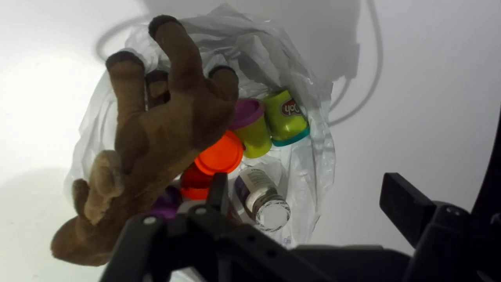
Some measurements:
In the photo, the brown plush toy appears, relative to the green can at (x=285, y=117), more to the left.
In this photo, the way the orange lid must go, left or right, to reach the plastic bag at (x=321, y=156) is right.
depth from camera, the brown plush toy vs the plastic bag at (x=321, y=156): closer
